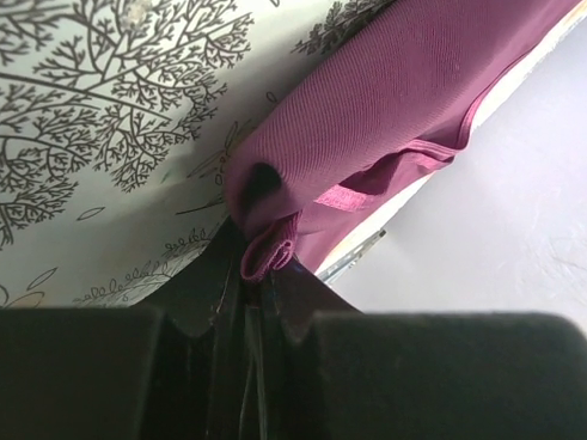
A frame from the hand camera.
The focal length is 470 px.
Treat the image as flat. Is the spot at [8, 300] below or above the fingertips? Below.
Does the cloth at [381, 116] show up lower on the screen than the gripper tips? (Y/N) N.
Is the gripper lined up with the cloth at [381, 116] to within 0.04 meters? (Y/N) N.
